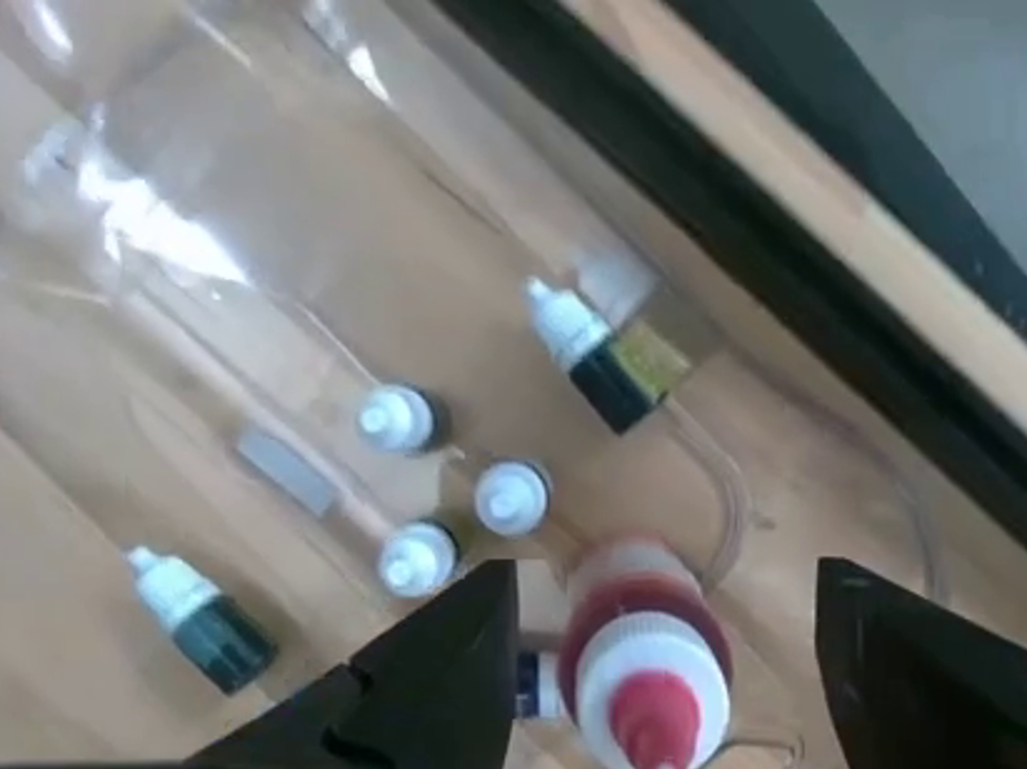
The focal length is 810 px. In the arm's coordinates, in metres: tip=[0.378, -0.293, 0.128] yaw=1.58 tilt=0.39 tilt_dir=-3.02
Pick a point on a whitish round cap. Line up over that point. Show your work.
Whitish round cap: pixel (421, 548)
Going straight down, the gripper lands at: (656, 527)
Gap right in the picture ≈ -0.059 m
Gap up in the picture ≈ -0.002 m
Picture right, in the arm's axes = (cos(yaw), sin(yaw)) = (cos(1.58), sin(1.58)) = (-0.009, 1.000)
Picture up, in the arm's axes = (-sin(yaw), cos(yaw)) = (-1.000, -0.009)
Move = gap right × picture right + gap up × picture up = -0.059 × (-0.009, 1.000) + (-0.002) × (-1.000, -0.009) = (0.003, -0.059) m
Target = tip + move = (0.378, -0.293) + (0.003, -0.059) = (0.381, -0.352) m
Distance to move = √(0.003² + (-0.059)²) = 0.059 m
Lined up already (within 0.02 m)? 0.059 ≥ 0.02, so no
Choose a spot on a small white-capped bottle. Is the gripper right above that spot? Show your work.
Small white-capped bottle: pixel (398, 415)
Going straight down, the gripper lands at: (656, 527)
Gap right in the picture ≈ -0.063 m
Gap up in the picture ≈ 0.030 m
Picture right, in the arm's axes = (cos(yaw), sin(yaw)) = (cos(1.58), sin(1.58)) = (-0.009, 1.000)
Picture up, in the arm's axes = (-sin(yaw), cos(yaw)) = (-1.000, -0.009)
Move = gap right × picture right + gap up × picture up = -0.063 × (-0.009, 1.000) + 0.030 × (-1.000, -0.009) = (-0.029, -0.063) m
Target = tip + move = (0.378, -0.293) + (-0.029, -0.063) = (0.349, -0.356) m
Distance to move = √((-0.029)² + (-0.063)²) = 0.069 m
Lined up (within 0.02 m)? 0.069 ≥ 0.02, so no
